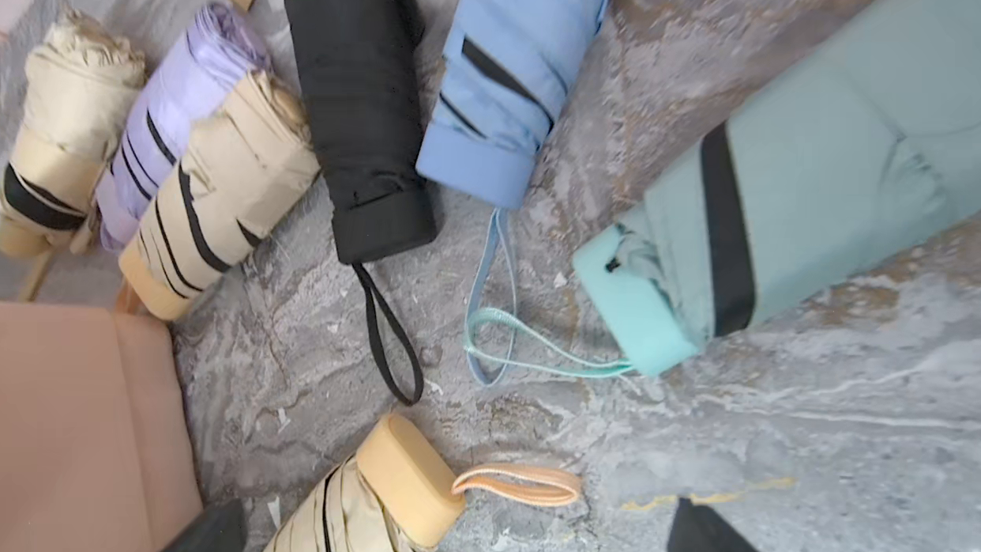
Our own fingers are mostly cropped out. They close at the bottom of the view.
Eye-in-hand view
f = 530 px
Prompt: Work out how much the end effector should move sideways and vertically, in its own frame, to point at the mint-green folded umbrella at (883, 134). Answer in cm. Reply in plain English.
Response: In the end effector's frame, pointing the fingers straight at the mint-green folded umbrella at (883, 134) calls for a shift of 12.6 centimetres to the right and 4.1 centimetres up.

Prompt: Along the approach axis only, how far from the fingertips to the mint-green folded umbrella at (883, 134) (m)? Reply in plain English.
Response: The mint-green folded umbrella at (883, 134) lies ahead of the gripper tips, along the gripper axis, by 0.093 metres.

